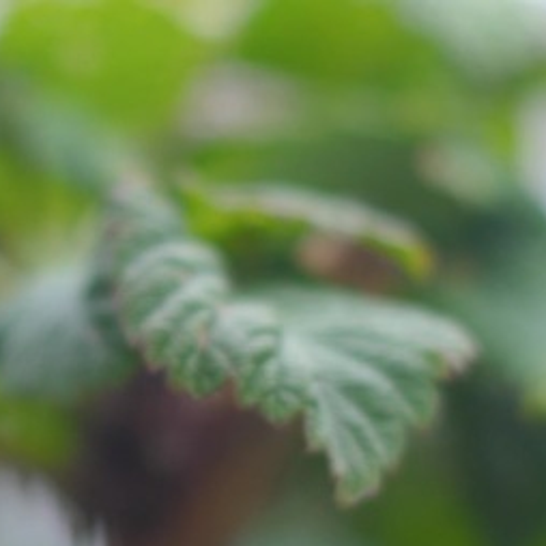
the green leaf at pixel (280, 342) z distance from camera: 21.0 cm
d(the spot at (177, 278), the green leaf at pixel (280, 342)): 1.3 cm
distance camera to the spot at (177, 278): 21.6 cm
